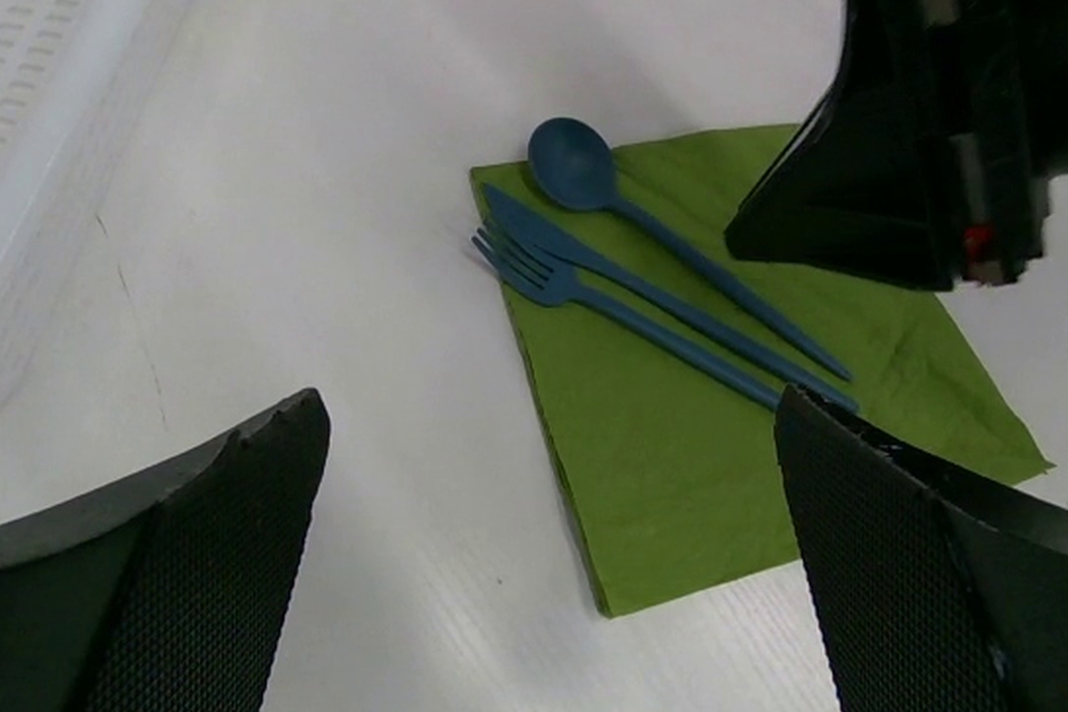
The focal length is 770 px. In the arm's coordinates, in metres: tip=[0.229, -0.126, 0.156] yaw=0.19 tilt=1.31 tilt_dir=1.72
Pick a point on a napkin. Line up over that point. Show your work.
Napkin: at (664, 456)
Spot straight below the gripper: (483, 519)
Error right in the picture ≈ 0.070 m
Error up in the picture ≈ 0.026 m
Picture right, in the arm's axes = (cos(yaw), sin(yaw)) = (cos(0.19), sin(0.19)) = (0.982, 0.189)
Picture up, in the arm's axes = (-sin(yaw), cos(yaw)) = (-0.189, 0.982)
Move = error right · picture right + error up · picture up = 0.070 · (0.982, 0.189) + 0.026 · (-0.189, 0.982) = (0.064, 0.039) m
Target = tip + move = (0.229, -0.126) + (0.064, 0.039) = (0.293, -0.087) m
Length of the move = √(0.064² + 0.039²) = 0.075 m
Lined up already (within 0.02 m)? 0.075 ≥ 0.02, so no
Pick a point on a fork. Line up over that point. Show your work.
Fork: at (546, 279)
Spot straight below the gripper: (483, 519)
Error right in the picture ≈ 0.023 m
Error up in the picture ≈ 0.098 m
Picture right, in the arm's axes = (cos(yaw), sin(yaw)) = (cos(0.19), sin(0.19)) = (0.982, 0.189)
Picture up, in the arm's axes = (-sin(yaw), cos(yaw)) = (-0.189, 0.982)
Move = error right · picture right + error up · picture up = 0.023 · (0.982, 0.189) + 0.098 · (-0.189, 0.982) = (0.004, 0.101) m
Target = tip + move = (0.229, -0.126) + (0.004, 0.101) = (0.233, -0.025) m
Length of the move = √(0.004² + 0.101²) = 0.101 m
Lined up already (within 0.02 m)? 0.101 ≥ 0.02, so no
